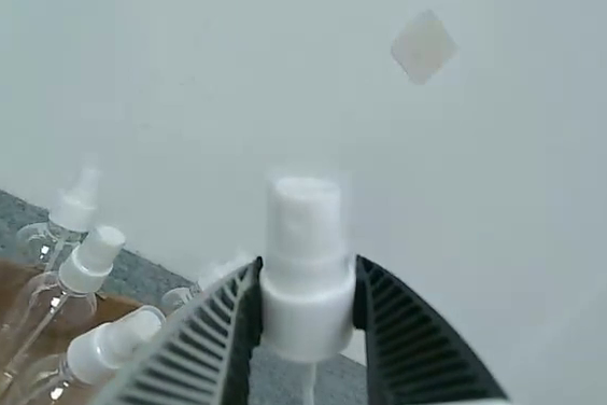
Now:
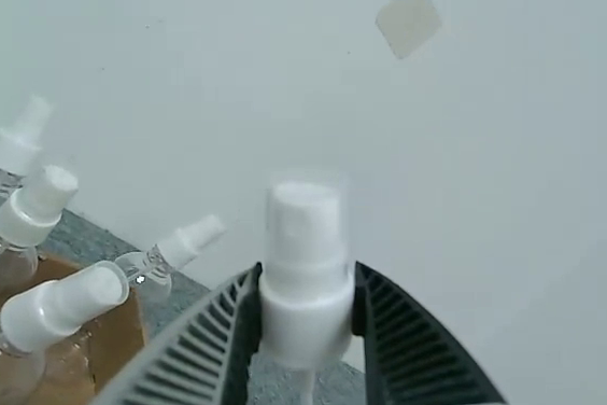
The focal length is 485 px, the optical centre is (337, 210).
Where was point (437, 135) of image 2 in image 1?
[462, 152]
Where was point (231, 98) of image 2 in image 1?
[262, 137]
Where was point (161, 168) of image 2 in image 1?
[204, 206]
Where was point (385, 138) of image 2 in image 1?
[411, 160]
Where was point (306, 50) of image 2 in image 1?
[327, 86]
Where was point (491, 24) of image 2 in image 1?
[505, 42]
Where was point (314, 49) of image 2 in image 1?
[335, 84]
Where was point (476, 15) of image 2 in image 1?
[489, 36]
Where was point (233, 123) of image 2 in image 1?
[265, 159]
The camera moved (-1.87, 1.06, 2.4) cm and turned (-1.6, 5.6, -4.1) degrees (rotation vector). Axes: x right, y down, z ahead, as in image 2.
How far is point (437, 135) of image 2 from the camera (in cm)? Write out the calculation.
Same point in image 1: (462, 152)
Lens distortion: small
Without the rotation = (462, 152) rotated by (1.6, -5.6, 4.1) degrees = (417, 147)
Disparity in x = 417 − 437 = -20 px
Pixels from centre = 417 − 337 = 80 px
Depth = (focal length × move right − pixels from centre × move ahead) / disparity = (485 × (-1.87) − 80 × 2.4) / (-20) = (-906.95 − 192) / (-20) = -1098.95 / (-20) = 54.9 cm
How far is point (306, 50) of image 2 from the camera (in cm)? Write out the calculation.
Same point in image 1: (327, 86)
Lens distortion: small
Without the rotation = (327, 86) rotated by (1.6, -5.6, 4.1) degrees = (289, 69)
Disparity in y = 69 − 50 = 19 px
Pixels from centre = 69 − 210 = -141 px
Depth = (focal length × move down − pixels from centre × move ahead) / disparity = (485 × 1.06 − (-141) × 2.4) / 19 = (514.1 − (-338.4)) / 19 = 852.5 / 19 = 44.9 cm
